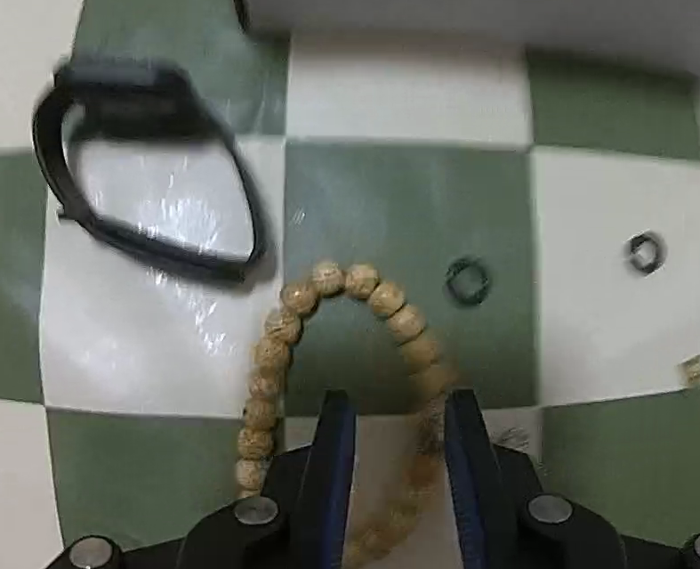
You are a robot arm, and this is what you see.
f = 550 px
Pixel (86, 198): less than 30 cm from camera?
Yep

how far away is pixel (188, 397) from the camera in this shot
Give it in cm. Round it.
Estimated at 15 cm.

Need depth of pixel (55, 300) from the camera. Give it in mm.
That's 147 mm.

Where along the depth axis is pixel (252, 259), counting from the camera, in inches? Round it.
The depth is 6 in.

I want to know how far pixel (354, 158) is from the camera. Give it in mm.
About 156 mm from the camera.

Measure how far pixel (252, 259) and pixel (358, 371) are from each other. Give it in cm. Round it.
4 cm

